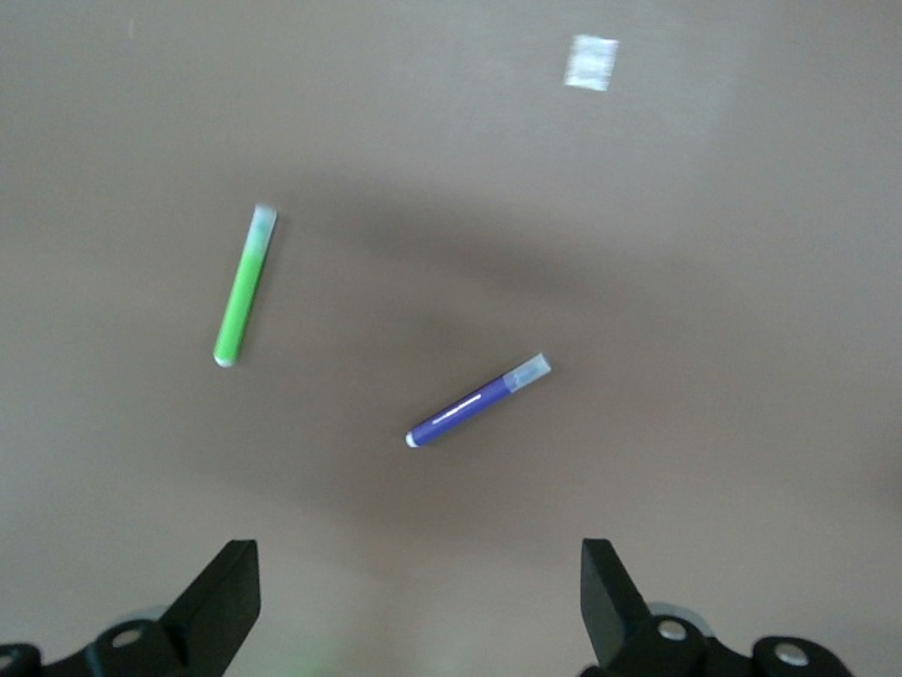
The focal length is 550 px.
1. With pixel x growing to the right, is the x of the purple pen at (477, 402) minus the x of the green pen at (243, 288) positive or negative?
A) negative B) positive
B
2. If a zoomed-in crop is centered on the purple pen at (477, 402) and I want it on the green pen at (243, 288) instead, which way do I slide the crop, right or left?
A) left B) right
A
